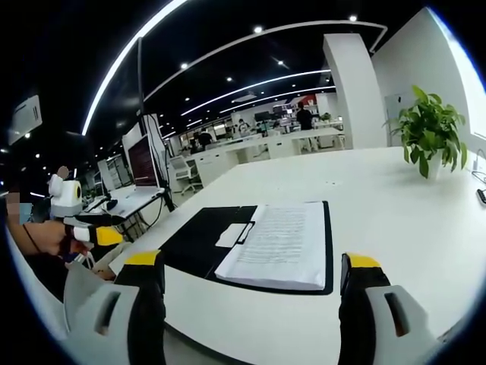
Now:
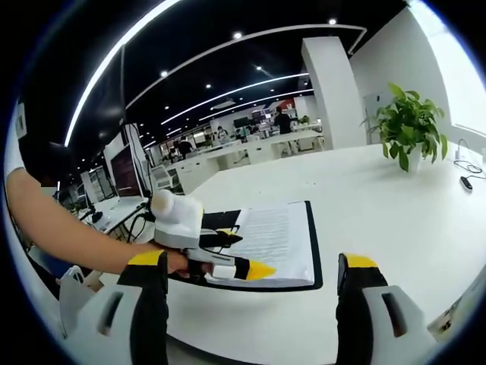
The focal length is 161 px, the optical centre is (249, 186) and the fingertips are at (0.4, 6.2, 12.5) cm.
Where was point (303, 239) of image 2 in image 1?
[317, 241]
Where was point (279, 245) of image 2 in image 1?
[293, 245]
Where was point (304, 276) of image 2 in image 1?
[315, 280]
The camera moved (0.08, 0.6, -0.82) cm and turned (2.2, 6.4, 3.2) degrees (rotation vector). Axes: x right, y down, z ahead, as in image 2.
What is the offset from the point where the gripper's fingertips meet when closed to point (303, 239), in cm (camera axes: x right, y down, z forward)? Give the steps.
Same point in image 1: (317, 241)
Lens distortion: too large to triangulate
Depth by eye ≈ 32.5 cm
Right of the camera ≈ 11.7 cm
Down from the camera ≈ 11.7 cm
From the fingertips = (right, down, depth) - fingertips = (11.7, 11.7, 32.5) - (0.4, 6.2, 12.5) = (11.3, 5.5, 20.0) cm
Is that point where the fingertips would close? no
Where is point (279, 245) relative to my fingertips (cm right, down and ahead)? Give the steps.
Same point in image 1: (293, 245)
Lens distortion: small
Corrected for the turn = (293, 245) rotated by (-2.2, -6.4, -3.2) degrees = (278, 248)
Disparity in y = 248 - 245 = 3 px, too small to triangulate
Depth by eye ≈ 33.0 cm
Right of the camera ≈ 6.5 cm
Down from the camera ≈ 12.8 cm
From the fingertips = (right, down, depth) - fingertips = (6.5, 12.8, 33.0) - (0.4, 6.2, 12.5) = (6.1, 6.6, 20.5) cm
Is that point where the fingertips would close? no
